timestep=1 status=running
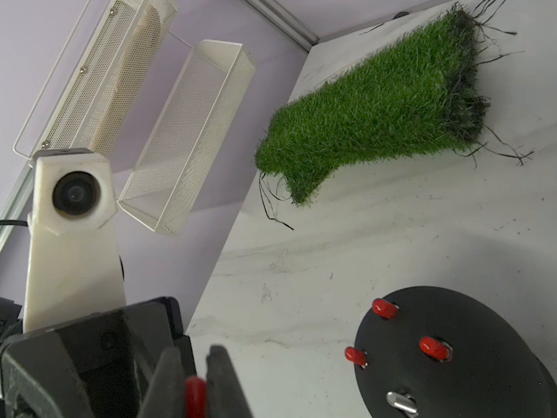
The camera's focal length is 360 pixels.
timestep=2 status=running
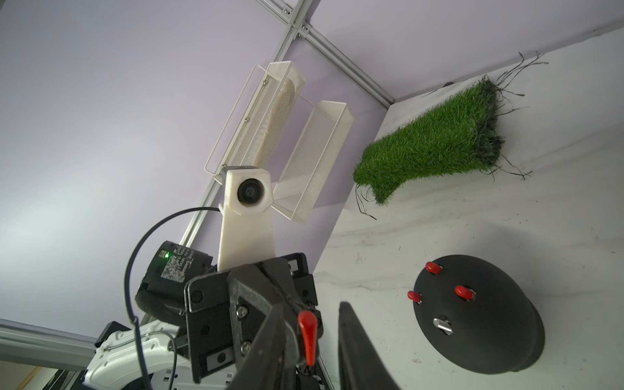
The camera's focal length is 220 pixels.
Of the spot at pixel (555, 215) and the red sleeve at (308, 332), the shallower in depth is the red sleeve at (308, 332).
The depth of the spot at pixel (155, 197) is 0.609 meters.
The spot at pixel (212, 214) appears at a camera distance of 0.658 meters.
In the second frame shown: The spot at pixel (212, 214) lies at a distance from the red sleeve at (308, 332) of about 0.628 meters.
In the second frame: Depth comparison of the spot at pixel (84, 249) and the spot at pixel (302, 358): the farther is the spot at pixel (84, 249).
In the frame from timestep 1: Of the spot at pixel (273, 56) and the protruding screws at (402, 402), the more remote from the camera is the spot at pixel (273, 56).
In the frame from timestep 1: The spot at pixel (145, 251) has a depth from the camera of 0.710 meters.
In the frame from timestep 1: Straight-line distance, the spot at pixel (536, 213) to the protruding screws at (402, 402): 0.213 meters.
